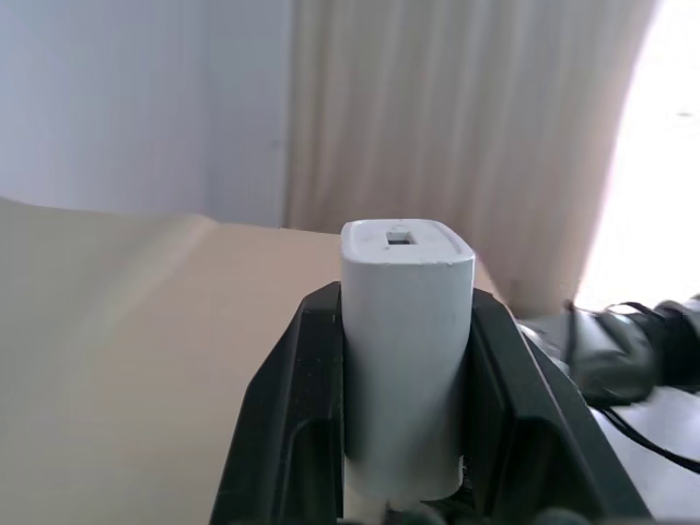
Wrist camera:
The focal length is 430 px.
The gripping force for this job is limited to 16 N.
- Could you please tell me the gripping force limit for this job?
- The gripping force limit is 16 N.
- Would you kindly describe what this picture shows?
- A white, rounded block-like object with a small rectangular opening on its end is held between two black gripper fingers, with a beige surface, a curtain and part of some cabled equipment behind it.
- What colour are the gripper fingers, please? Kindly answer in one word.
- Black
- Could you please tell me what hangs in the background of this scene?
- A long, pale curtain
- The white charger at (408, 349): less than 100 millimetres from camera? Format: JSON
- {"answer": true}
